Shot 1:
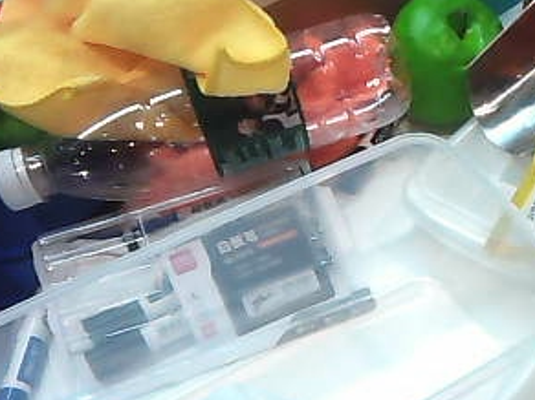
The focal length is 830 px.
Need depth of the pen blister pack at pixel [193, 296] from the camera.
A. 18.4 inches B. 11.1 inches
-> A. 18.4 inches
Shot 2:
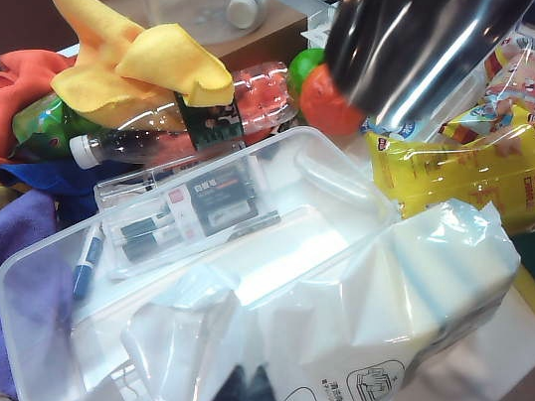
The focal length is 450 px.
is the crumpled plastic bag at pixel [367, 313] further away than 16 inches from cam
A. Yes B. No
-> B. No
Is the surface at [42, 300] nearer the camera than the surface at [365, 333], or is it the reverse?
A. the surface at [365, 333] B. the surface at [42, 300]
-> A. the surface at [365, 333]
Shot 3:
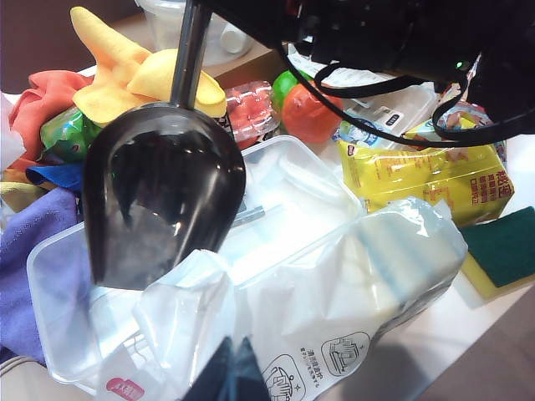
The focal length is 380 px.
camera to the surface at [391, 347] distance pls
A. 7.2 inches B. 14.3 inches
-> B. 14.3 inches
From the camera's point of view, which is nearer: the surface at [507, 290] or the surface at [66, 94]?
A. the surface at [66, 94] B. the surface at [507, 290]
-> B. the surface at [507, 290]
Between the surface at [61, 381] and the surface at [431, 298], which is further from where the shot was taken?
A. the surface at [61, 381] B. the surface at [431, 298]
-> B. the surface at [431, 298]
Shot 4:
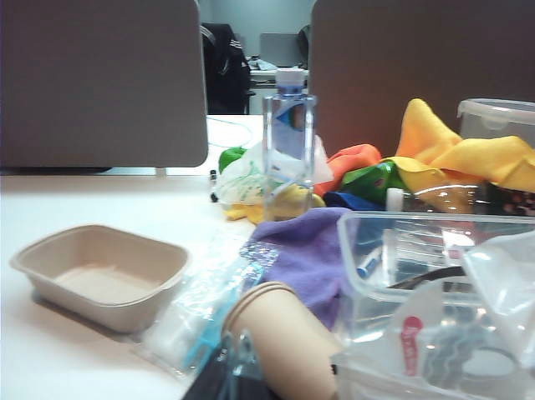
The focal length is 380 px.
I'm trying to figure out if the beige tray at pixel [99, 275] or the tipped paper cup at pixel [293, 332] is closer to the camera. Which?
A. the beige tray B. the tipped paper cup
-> B. the tipped paper cup
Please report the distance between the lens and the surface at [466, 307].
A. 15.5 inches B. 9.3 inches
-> B. 9.3 inches
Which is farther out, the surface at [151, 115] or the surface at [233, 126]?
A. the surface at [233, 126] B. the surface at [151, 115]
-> A. the surface at [233, 126]
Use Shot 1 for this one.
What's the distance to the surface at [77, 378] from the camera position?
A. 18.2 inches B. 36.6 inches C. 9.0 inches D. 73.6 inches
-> A. 18.2 inches
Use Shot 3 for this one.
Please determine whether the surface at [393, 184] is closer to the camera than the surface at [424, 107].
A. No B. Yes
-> B. Yes
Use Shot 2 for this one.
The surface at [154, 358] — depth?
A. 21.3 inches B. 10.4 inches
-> B. 10.4 inches
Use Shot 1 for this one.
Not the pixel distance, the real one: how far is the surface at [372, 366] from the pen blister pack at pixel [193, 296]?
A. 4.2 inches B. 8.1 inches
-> A. 4.2 inches
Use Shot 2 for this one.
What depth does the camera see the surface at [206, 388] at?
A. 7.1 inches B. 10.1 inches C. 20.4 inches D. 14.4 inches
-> B. 10.1 inches
